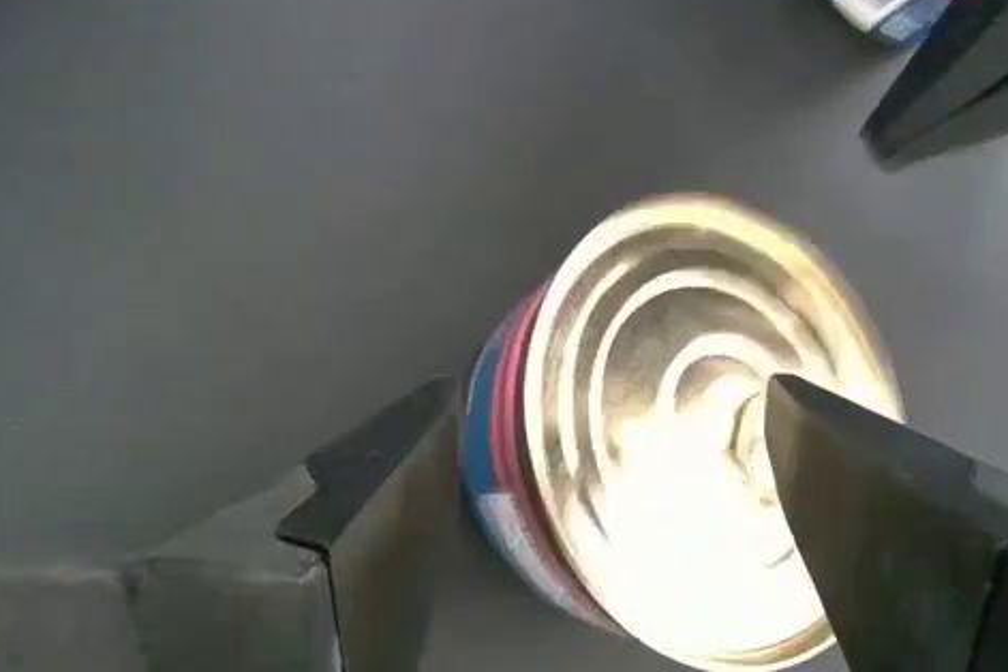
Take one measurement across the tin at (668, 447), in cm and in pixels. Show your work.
Physical span ≈ 8.0 cm
Endpoints: (613, 631), (742, 209)
Span in pixels = sqrt((742 - 613)^2 + (631 - 209)^2) = 441 px
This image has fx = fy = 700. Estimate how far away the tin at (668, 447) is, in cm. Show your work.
Depth = focal length * physical span / span in pixels = 700 * 8.0 / 441 = 12.7 cm
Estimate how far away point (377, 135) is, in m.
0.160
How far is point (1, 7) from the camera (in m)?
0.132
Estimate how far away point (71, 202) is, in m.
0.128
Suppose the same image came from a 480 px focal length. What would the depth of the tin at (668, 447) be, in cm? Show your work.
Depth = focal length * physical span / span in pixels = 480 * 8.0 / 441 = 8.7 cm
